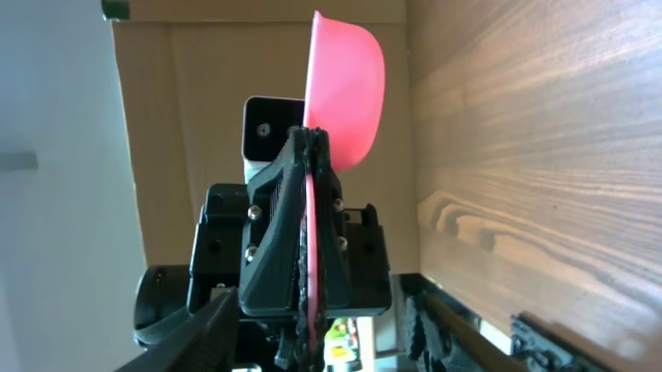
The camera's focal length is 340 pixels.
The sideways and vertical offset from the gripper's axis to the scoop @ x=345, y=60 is 1cm to the right and 6cm up.
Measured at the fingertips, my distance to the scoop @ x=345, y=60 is 10cm.
